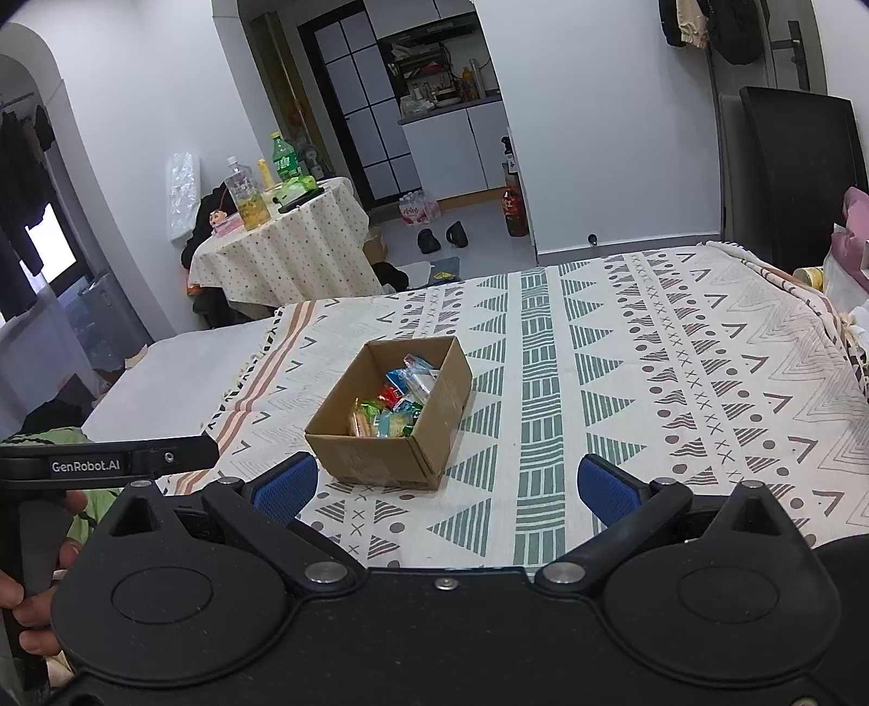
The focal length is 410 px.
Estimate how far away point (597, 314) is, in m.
0.668
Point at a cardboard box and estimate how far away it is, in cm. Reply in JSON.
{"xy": [414, 461], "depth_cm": 43.5}
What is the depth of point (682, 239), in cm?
157.5
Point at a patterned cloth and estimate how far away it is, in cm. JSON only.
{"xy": [695, 366], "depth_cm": 50.1}
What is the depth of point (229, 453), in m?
0.660
